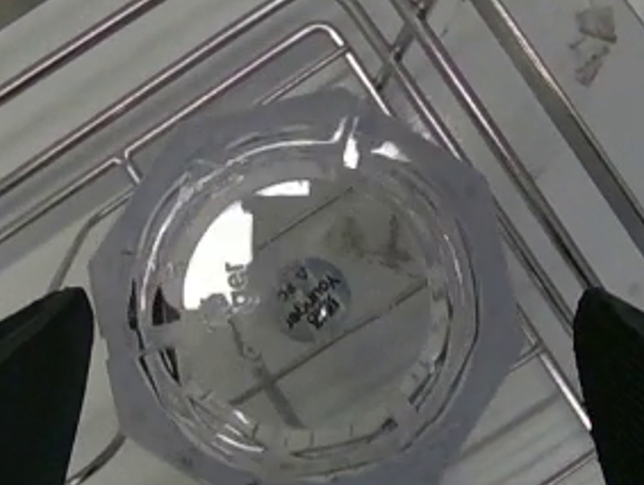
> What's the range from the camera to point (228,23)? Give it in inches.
Estimated at 9.8 in.
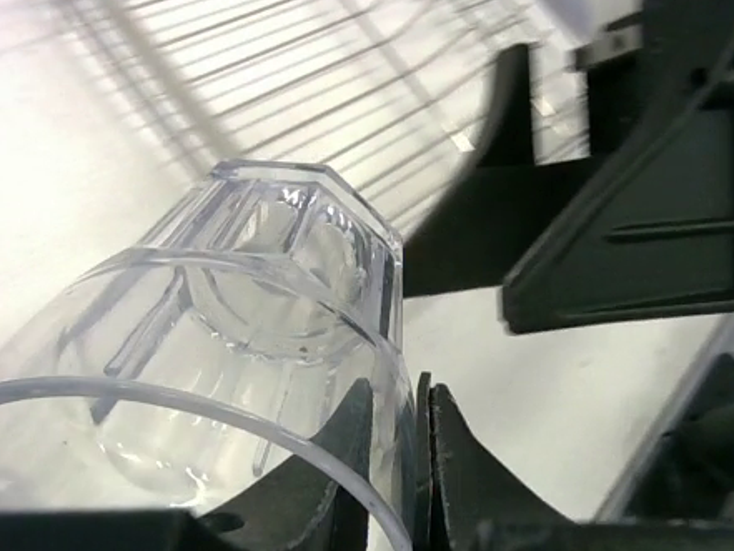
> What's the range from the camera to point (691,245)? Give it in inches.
Estimated at 6.9 in.
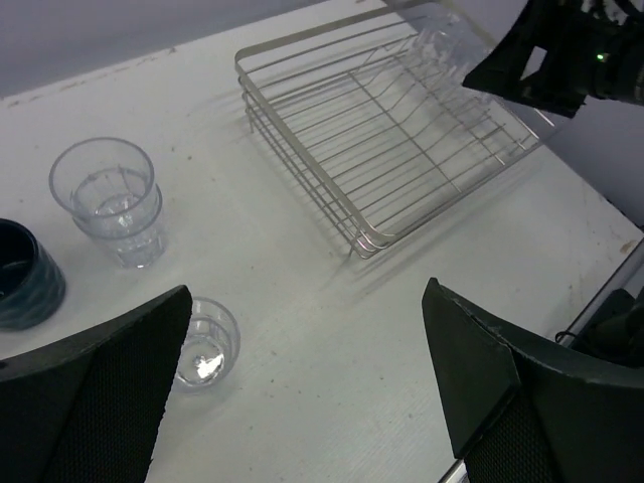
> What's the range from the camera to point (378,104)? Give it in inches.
Estimated at 25.4 in.
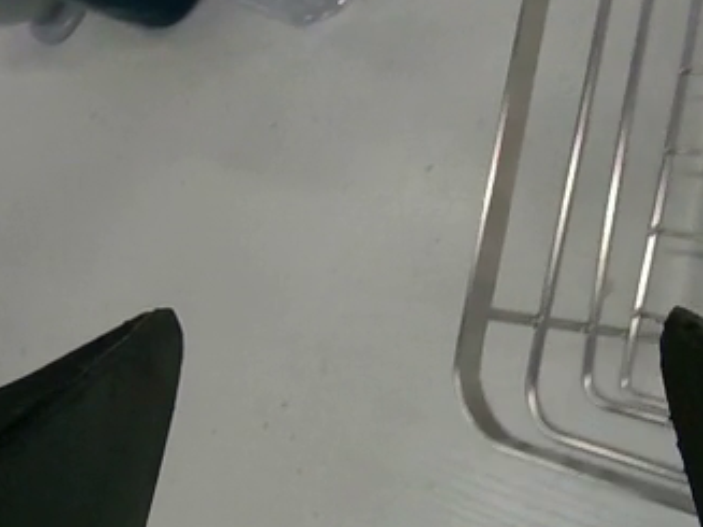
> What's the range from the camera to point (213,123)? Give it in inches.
Estimated at 18.5 in.
